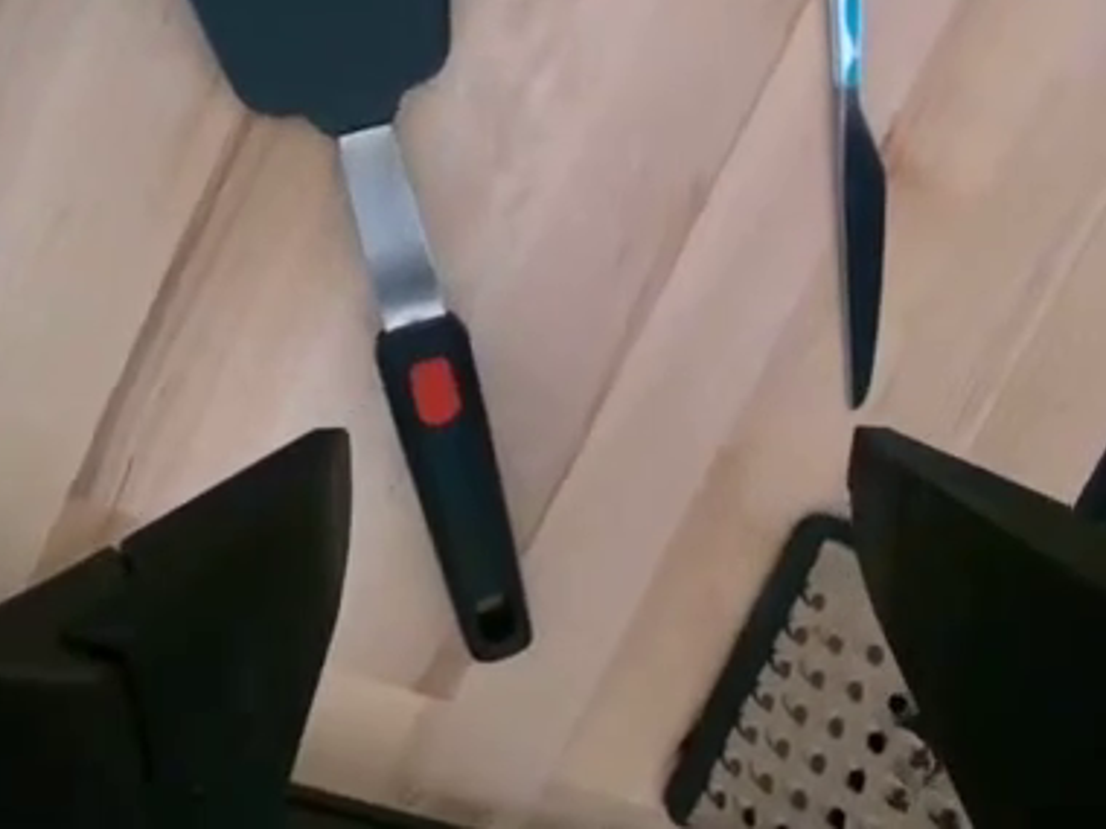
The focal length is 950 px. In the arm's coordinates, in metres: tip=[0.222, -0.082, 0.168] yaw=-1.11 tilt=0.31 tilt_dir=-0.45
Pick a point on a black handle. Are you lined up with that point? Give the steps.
Black handle: pixel (426, 350)
Spot straight below the gripper: (416, 294)
Error right in the image: about 0.002 m
Error up in the image: about -0.014 m
Image right, in the arm's axes = (cos(yaw), sin(yaw)) = (cos(-1.11), sin(-1.11)) = (0.445, -0.896)
Image up, in the arm's axes = (-sin(yaw), cos(yaw)) = (0.896, 0.445)
Move = error right * image right + error up * image up = 0.002 * (0.445, -0.896) + (-0.014) * (0.896, 0.445) = (-0.012, -0.008) m
New position = tip + move = (0.222, -0.082) + (-0.012, -0.008) = (0.210, -0.090) m
Distance to move = sqrt((-0.012)^2 + (-0.008)^2) = 0.014 m
Lined up (within 0.02 m)? 0.014 < 0.02, so yes
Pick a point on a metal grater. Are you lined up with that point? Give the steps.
Metal grater: pixel (807, 754)
Spot straight below the gripper: (416, 294)
Error right in the image: about 0.120 m
Error up in the image: about -0.150 m
Image right, in the arm's axes = (cos(yaw), sin(yaw)) = (cos(-1.11), sin(-1.11)) = (0.445, -0.896)
Image up, in the arm's axes = (-sin(yaw), cos(yaw)) = (0.896, 0.445)
Move = error right * image right + error up * image up = 0.120 * (0.445, -0.896) + (-0.150) * (0.896, 0.445) = (-0.081, -0.174) m
New position = tip + move = (0.222, -0.082) + (-0.081, -0.174) = (0.141, -0.256) m
Distance to move = sqrt((-0.081)^2 + (-0.174)^2) = 0.192 m
Lined up (within 0.02 m)? 0.192 >= 0.02, so no
